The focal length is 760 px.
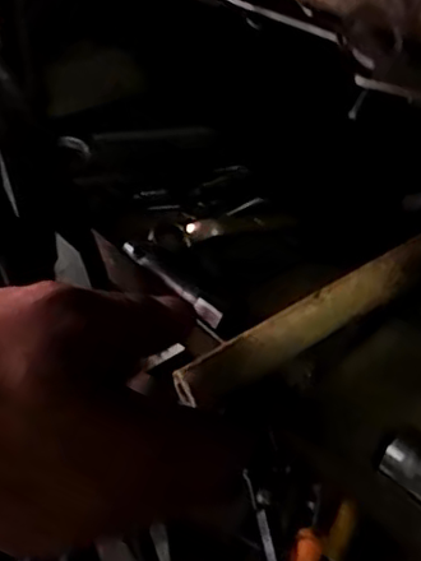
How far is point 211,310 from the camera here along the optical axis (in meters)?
0.37

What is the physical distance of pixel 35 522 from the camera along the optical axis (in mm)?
272

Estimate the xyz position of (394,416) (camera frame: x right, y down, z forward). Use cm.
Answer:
(8.2, 6.0, 34.6)

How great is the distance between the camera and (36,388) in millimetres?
252

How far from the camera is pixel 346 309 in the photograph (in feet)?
1.16

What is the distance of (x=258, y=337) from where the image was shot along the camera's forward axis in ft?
1.10

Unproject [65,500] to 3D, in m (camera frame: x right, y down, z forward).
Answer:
(-0.049, 0.074, 0.267)

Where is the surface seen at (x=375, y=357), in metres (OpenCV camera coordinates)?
(0.081, 0.037, 0.378)

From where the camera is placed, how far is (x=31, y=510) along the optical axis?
268mm

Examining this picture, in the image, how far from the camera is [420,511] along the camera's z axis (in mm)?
298

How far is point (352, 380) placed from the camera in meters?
0.37

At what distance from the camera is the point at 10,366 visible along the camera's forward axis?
24.9cm
